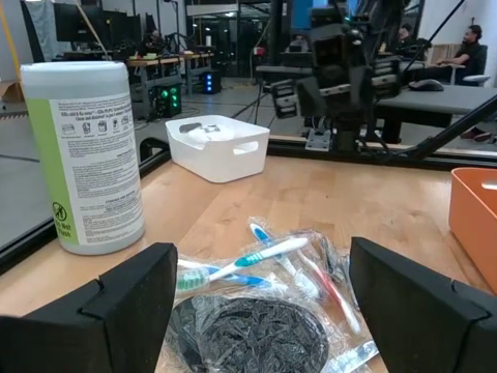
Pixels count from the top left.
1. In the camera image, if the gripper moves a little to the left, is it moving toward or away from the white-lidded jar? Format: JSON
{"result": "toward"}
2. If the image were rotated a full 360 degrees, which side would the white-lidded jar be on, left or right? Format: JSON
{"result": "left"}
